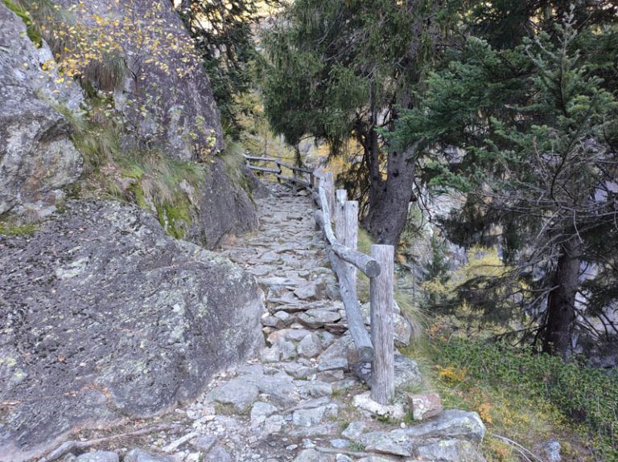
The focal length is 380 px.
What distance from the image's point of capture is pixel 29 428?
2500 millimetres

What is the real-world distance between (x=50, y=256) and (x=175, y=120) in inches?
158

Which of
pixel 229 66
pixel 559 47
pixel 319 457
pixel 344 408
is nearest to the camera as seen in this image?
pixel 319 457

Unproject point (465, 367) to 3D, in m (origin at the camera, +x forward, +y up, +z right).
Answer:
(4.35, -1.57, 1.80)

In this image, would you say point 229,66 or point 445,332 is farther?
point 229,66

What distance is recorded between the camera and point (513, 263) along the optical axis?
28.1ft

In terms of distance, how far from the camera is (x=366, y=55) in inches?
313

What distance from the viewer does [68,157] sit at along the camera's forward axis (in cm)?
424

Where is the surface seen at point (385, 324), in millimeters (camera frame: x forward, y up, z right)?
(3277, -807, 664)

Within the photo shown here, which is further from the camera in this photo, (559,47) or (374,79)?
(374,79)

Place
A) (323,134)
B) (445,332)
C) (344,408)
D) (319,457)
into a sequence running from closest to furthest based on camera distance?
1. (319,457)
2. (344,408)
3. (445,332)
4. (323,134)

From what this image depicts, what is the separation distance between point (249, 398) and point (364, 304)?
2.35 metres

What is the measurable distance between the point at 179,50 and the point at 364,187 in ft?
21.4

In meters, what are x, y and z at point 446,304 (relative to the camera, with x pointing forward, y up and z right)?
(7.97, -1.54, 2.88)

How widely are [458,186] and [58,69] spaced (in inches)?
210

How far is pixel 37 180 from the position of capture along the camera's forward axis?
3945 mm

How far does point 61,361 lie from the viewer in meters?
2.94

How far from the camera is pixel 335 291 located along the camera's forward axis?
5.48 meters

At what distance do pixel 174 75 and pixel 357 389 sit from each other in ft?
21.5

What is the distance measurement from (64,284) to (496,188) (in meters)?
4.36

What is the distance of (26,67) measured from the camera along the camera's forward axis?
4582 millimetres

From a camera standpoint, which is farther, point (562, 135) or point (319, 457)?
point (562, 135)

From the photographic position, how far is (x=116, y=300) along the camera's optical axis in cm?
350
